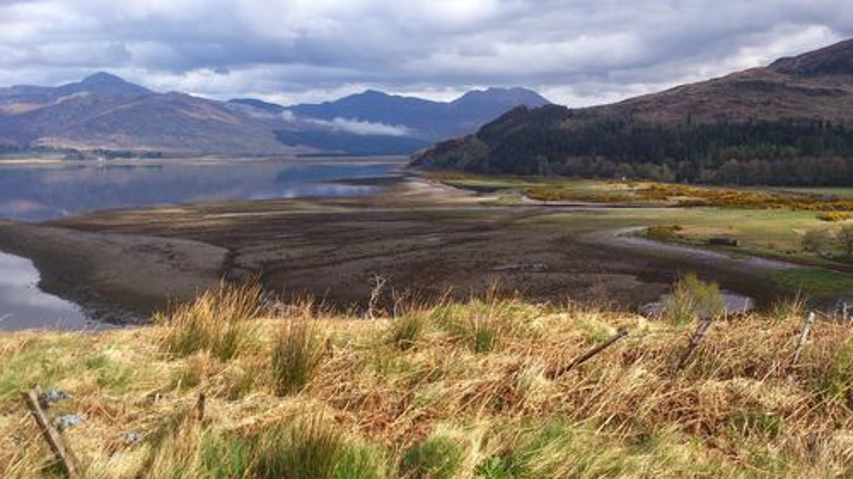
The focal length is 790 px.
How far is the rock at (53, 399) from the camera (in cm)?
626.8
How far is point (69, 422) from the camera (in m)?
5.469
